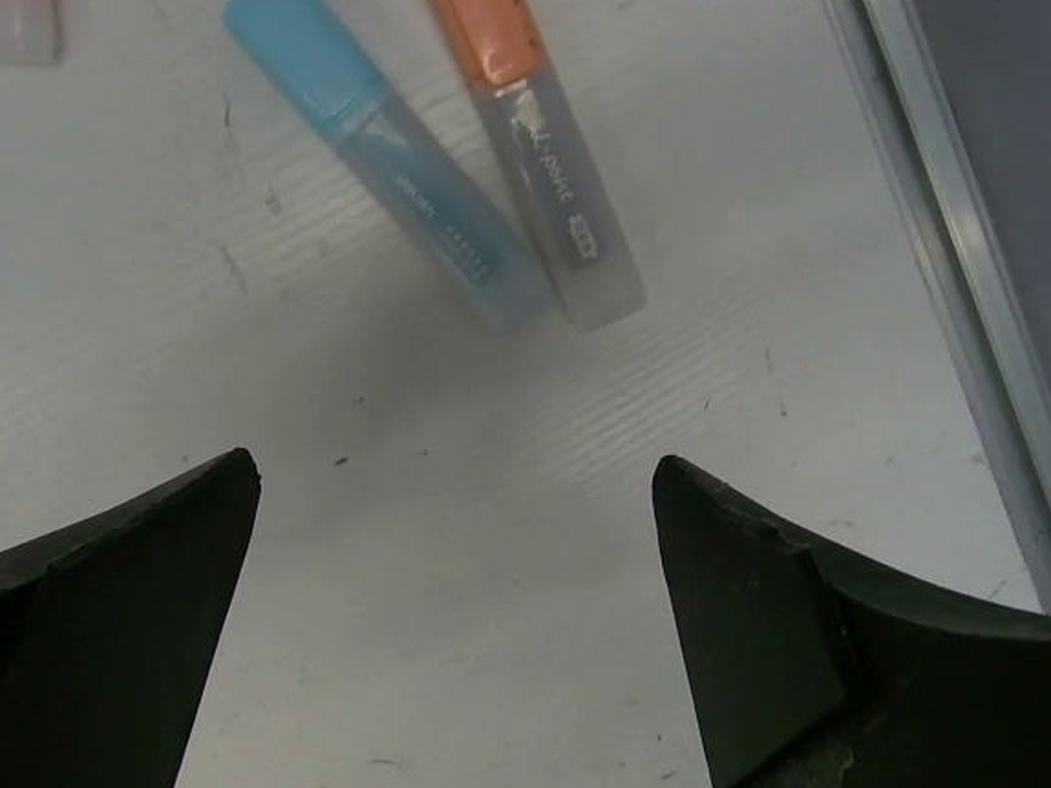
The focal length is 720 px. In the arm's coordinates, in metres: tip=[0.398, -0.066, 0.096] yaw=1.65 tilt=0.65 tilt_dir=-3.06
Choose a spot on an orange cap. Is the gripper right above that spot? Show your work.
Orange cap: pixel (468, 17)
Going straight down, the gripper lands at: (464, 381)
Offset right in the picture: about 0.002 m
Offset up in the picture: about 0.103 m
Picture right, in the arm's axes = (cos(yaw), sin(yaw)) = (cos(1.65), sin(1.65)) = (-0.079, 0.997)
Picture up, in the arm's axes = (-sin(yaw), cos(yaw)) = (-0.997, -0.079)
Move = offset right * picture right + offset up * picture up = 0.002 * (-0.079, 0.997) + 0.103 * (-0.997, -0.079) = (-0.103, -0.006) m
New position = tip + move = (0.398, -0.066) + (-0.103, -0.006) = (0.295, -0.072) m
Length of the move = sqrt((-0.103)^2 + (-0.006)^2) = 0.103 m
Lined up (within 0.02 m)? 0.103 >= 0.02, so no
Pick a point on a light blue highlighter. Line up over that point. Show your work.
Light blue highlighter: pixel (381, 143)
Going straight down, the gripper lands at: (464, 381)
Offset right in the picture: about -0.022 m
Offset up in the picture: about 0.071 m
Picture right, in the arm's axes = (cos(yaw), sin(yaw)) = (cos(1.65), sin(1.65)) = (-0.079, 0.997)
Picture up, in the arm's axes = (-sin(yaw), cos(yaw)) = (-0.997, -0.079)
Move = offset right * picture right + offset up * picture up = -0.022 * (-0.079, 0.997) + 0.071 * (-0.997, -0.079) = (-0.069, -0.028) m
New position = tip + move = (0.398, -0.066) + (-0.069, -0.028) = (0.329, -0.094) m
Length of the move = sqrt((-0.069)^2 + (-0.028)^2) = 0.074 m
Lined up to begin with (within 0.02 m)? 0.074 >= 0.02, so no
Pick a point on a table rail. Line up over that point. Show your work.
Table rail: pixel (942, 218)
Going straight down, the gripper lands at: (464, 381)
Offset right in the picture: about 0.150 m
Offset up in the picture: about 0.052 m
Picture right, in the arm's axes = (cos(yaw), sin(yaw)) = (cos(1.65), sin(1.65)) = (-0.079, 0.997)
Picture up, in the arm's axes = (-sin(yaw), cos(yaw)) = (-0.997, -0.079)
Move = offset right * picture right + offset up * picture up = 0.150 * (-0.079, 0.997) + 0.052 * (-0.997, -0.079) = (-0.064, 0.145) m
New position = tip + move = (0.398, -0.066) + (-0.064, 0.145) = (0.334, 0.079) m
Length of the move = sqrt((-0.064)^2 + 0.145^2) = 0.158 m
Lined up to begin with (within 0.02 m)? 0.158 >= 0.02, so no
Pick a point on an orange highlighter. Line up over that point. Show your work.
Orange highlighter: pixel (527, 134)
Going straight down, the gripper lands at: (464, 381)
Offset right in the picture: about 0.018 m
Offset up in the picture: about 0.074 m
Picture right, in the arm's axes = (cos(yaw), sin(yaw)) = (cos(1.65), sin(1.65)) = (-0.079, 0.997)
Picture up, in the arm's axes = (-sin(yaw), cos(yaw)) = (-0.997, -0.079)
Move = offset right * picture right + offset up * picture up = 0.018 * (-0.079, 0.997) + 0.074 * (-0.997, -0.079) = (-0.075, 0.012) m
New position = tip + move = (0.398, -0.066) + (-0.075, 0.012) = (0.323, -0.054) m
Length of the move = sqrt((-0.075)^2 + 0.012^2) = 0.076 m
Lined up to begin with (within 0.02 m)? 0.076 >= 0.02, so no
